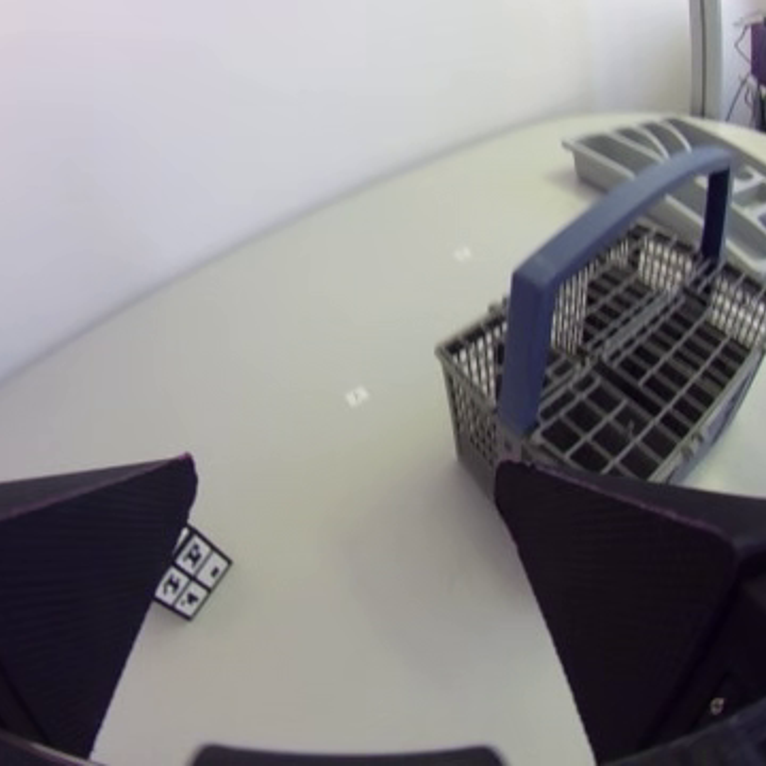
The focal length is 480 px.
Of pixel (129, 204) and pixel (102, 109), pixel (102, 109) is higher.
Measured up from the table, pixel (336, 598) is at 0 centimetres.
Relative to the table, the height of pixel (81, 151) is 24 centimetres.
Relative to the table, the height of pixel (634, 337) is 11 centimetres.
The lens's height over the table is 32 centimetres.
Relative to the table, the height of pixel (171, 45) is 32 centimetres.
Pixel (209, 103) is 22 centimetres above the table.
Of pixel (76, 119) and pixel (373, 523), pixel (373, 523) is lower.
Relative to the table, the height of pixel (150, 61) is 31 centimetres.
